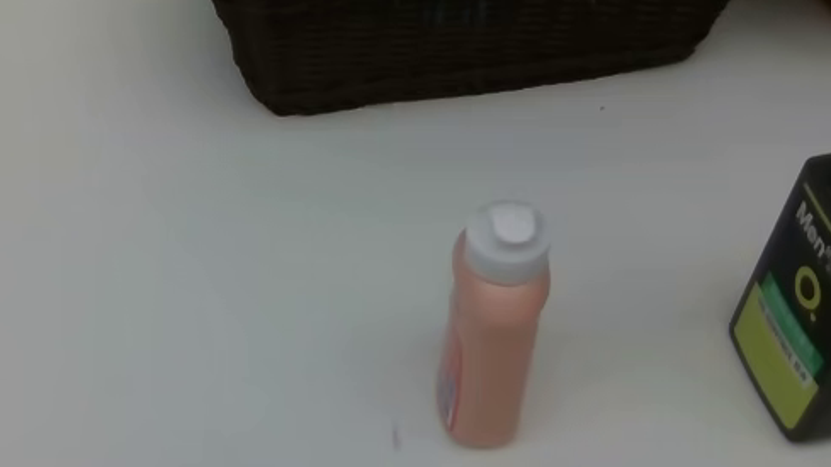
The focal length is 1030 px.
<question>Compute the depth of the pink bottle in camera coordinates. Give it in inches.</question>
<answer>14.2 inches</answer>
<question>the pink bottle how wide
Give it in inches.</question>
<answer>1.3 inches</answer>
